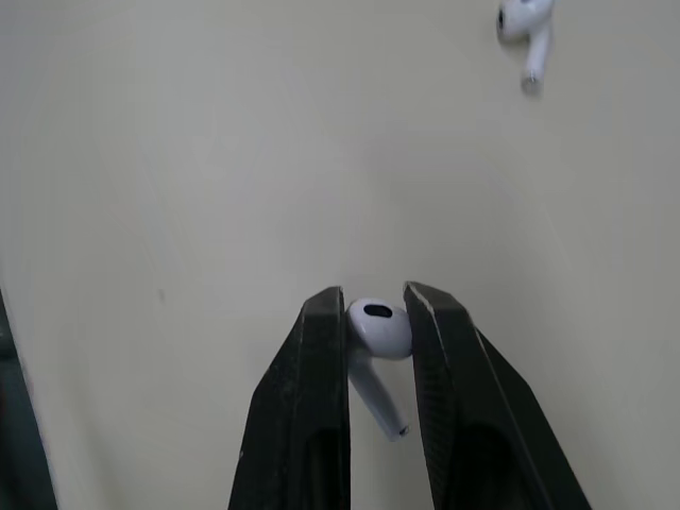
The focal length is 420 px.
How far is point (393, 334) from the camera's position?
0.085 m

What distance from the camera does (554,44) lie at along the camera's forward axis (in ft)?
0.474

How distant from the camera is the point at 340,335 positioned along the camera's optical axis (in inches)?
2.87

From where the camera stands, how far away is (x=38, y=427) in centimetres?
13.4

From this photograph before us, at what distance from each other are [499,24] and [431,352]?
0.129 m

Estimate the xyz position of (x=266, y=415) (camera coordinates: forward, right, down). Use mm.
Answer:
(63, -12, 24)

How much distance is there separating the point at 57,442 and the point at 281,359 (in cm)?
10.8

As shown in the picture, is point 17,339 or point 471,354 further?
point 17,339

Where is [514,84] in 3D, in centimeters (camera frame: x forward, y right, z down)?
(14.3, 6.0, -6.0)

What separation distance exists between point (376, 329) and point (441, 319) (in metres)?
0.015

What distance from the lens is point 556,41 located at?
14.5 centimetres

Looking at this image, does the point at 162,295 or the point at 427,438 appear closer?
the point at 427,438

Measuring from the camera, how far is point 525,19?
0.144 metres

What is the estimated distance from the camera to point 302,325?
0.077m

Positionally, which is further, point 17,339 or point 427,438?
point 17,339

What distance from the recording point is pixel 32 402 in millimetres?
136

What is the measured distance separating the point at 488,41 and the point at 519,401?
13.1cm

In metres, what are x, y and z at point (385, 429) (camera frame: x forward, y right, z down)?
(0.093, 0.010, 0.039)

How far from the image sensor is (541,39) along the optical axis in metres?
0.144

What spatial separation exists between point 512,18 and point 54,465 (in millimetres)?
216
